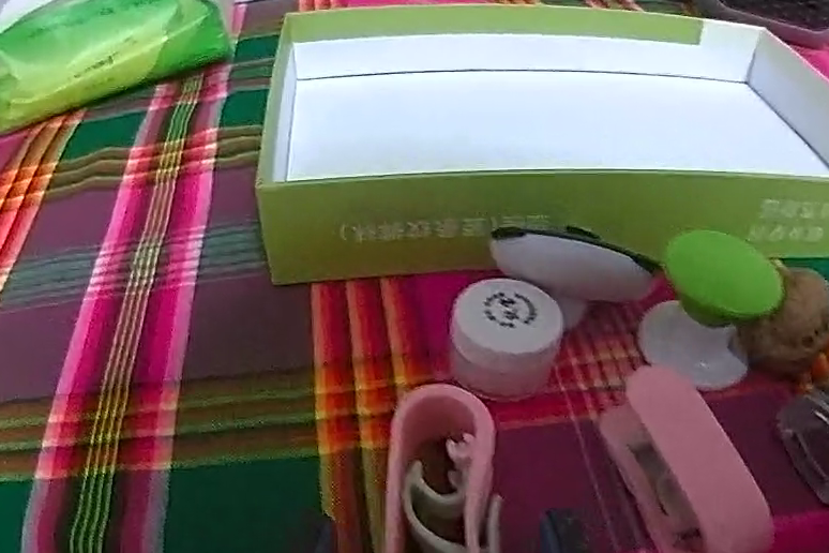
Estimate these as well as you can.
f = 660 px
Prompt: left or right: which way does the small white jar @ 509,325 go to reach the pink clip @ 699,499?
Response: Right.

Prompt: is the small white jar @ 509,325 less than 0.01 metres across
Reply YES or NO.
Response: NO.

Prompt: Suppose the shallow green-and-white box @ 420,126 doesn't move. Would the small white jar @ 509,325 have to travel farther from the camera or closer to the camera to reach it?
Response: Farther.

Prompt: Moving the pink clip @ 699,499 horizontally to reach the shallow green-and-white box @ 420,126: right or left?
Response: Left.

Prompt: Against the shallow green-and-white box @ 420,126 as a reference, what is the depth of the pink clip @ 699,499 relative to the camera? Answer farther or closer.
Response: Closer.

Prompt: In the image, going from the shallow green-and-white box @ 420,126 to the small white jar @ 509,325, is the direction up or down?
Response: Down.

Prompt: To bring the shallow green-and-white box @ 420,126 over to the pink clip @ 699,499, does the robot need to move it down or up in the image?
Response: Down.

